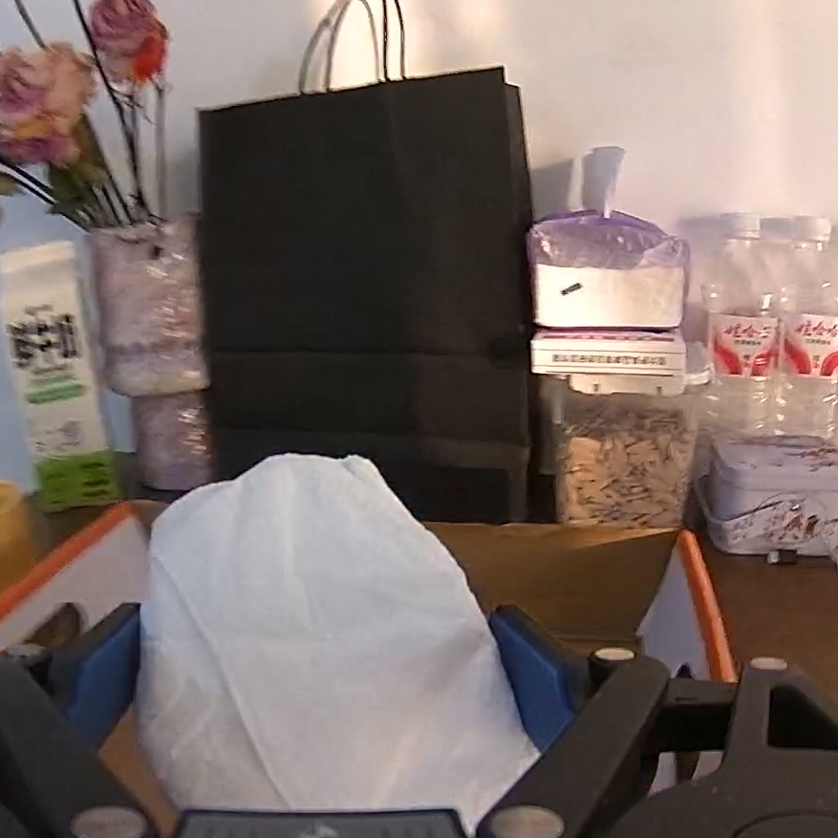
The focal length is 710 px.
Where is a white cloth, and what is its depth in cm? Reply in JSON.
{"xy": [320, 655], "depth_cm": 11.9}
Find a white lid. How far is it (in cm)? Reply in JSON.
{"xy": [804, 227], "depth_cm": 43.4}
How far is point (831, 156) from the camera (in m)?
0.422
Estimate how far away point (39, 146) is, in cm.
47.3
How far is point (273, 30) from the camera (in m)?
0.558
